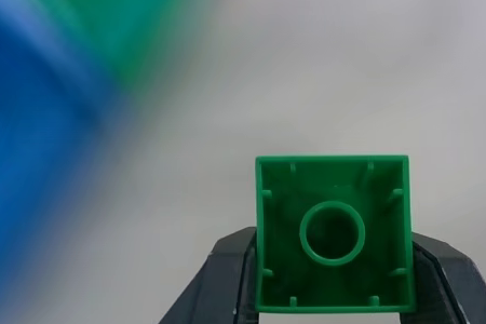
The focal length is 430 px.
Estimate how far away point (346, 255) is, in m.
0.082
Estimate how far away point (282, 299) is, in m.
0.085
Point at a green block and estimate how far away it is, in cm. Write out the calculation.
Position in the image: (335, 248)
Edges: (257, 235), (411, 233)
Size in pixels = sqrt((411 - 257)^2 + (235 - 233)^2) = 154 px
Actual size: about 2.9 cm
Distance from the camera = focal length * actual size / size in pixels = 430 * 2.9 / 154 = 8.1 cm
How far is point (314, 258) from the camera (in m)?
0.083
